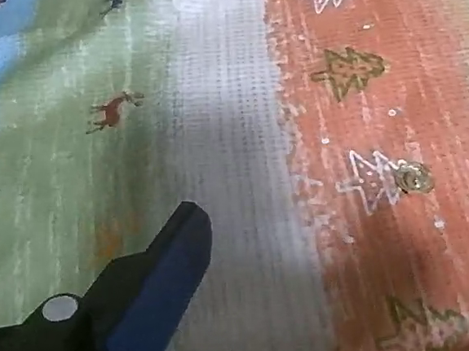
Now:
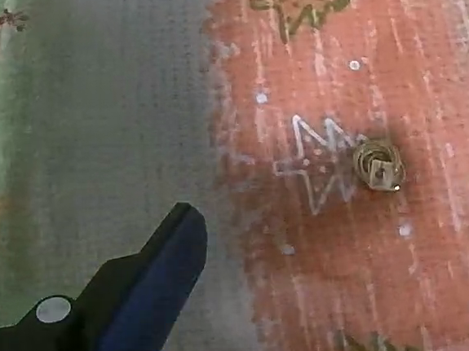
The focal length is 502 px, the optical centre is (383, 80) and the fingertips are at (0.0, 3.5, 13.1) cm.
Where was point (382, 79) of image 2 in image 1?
[413, 120]
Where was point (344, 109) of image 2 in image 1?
[386, 143]
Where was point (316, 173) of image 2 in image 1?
[368, 188]
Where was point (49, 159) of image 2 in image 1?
[165, 189]
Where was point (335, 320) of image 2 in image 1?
[388, 291]
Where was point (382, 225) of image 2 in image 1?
[421, 221]
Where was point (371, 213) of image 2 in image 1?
[412, 213]
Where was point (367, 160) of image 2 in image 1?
[407, 176]
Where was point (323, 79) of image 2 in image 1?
[369, 123]
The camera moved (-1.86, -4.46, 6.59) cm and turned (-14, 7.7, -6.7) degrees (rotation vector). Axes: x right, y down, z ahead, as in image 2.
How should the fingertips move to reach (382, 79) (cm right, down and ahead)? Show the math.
In image 1: (413, 120)
Lens distortion: small
With the camera's turn undone = (413, 120) rotated by (14, -7.7, 6.7) degrees = (348, -4)
Parallax in y = -4 - 79 = -83 px
Pixels from centre = -4 - 80 = -84 px
Depth = (focal length * move down - pixels from centre * move ahead) / parallax = (502 * (-4.46) - (-84) * 6.59) / (-83) = (-2238.92 - (-553.56)) / (-83) = -1685.36 / (-83) = 20.3 cm
Right of the camera = (x - centre x) * depth / focal length = (382 - 383) * 20.3 / 502 = 0.0 cm
Down from the camera = (y - centre y) * depth / focal length = (79 - 80) * 20.3 / 502 = 0.0 cm
From the fingertips = (right, down, depth) - fingertips = (0.0, 0.0, 20.3) - (0.0, 3.5, 13.1) = (0.0, -3.5, 7.2) cm
Between the fingers? no
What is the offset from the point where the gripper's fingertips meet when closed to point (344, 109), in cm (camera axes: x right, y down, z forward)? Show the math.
In image 1: (386, 143)
Lens distortion: small
With the camera's turn undone = (386, 143) rotated by (14, -7.7, 6.7) degrees = (318, 16)
Parallax in y = 16 - 109 = -93 px
Pixels from centre = 16 - 80 = -64 px
Depth = (focal length * move down - pixels from centre * move ahead) / parallax = (502 * (-4.46) - (-64) * 6.59) / (-93) = (-2238.92 - (-421.76)) / (-93) = -1817.16 / (-93) = 19.5 cm
Right of the camera = (x - centre x) * depth / focal length = (344 - 383) * 19.5 / 502 = -1.5 cm
Down from the camera = (y - centre y) * depth / focal length = (109 - 80) * 19.5 / 502 = 1.1 cm
From the fingertips = (right, down, depth) - fingertips = (-1.5, 1.1, 19.5) - (0.0, 3.5, 13.1) = (-1.5, -2.4, 6.4) cm
Between the fingers? no
